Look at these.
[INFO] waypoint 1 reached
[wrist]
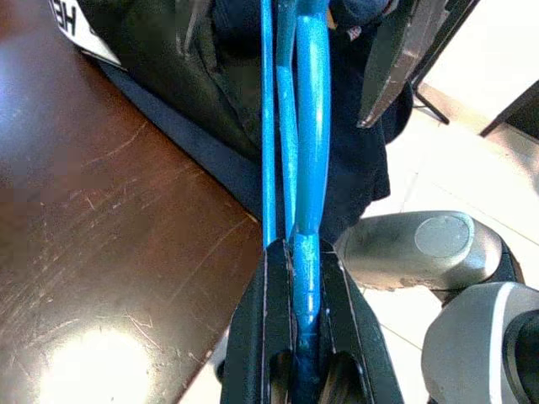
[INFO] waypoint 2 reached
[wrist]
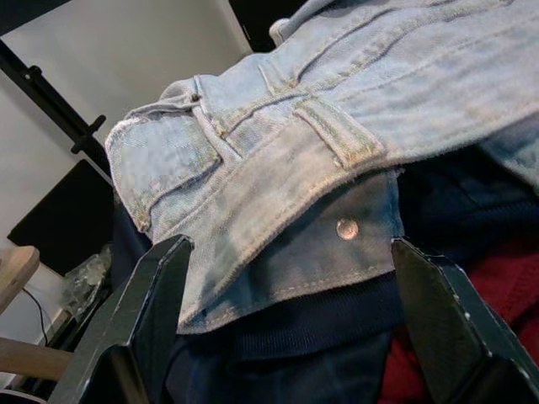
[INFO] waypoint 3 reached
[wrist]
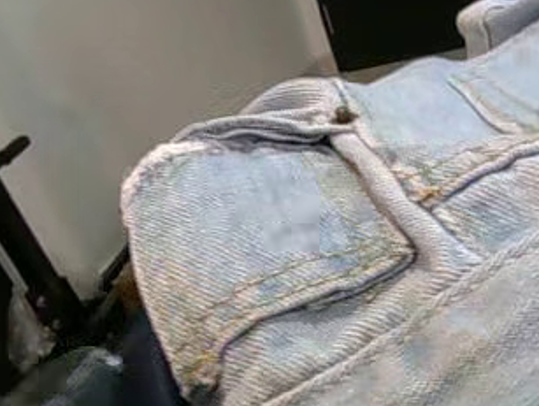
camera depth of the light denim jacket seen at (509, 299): 100mm
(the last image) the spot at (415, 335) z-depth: 109mm
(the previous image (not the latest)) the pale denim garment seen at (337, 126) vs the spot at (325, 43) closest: The pale denim garment seen at (337, 126)
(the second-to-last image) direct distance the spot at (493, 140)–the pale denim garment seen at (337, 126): 55mm
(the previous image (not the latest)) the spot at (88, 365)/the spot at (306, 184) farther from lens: The spot at (306, 184)
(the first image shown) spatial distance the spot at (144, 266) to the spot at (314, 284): 159mm
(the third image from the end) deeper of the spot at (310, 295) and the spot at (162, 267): The spot at (162, 267)
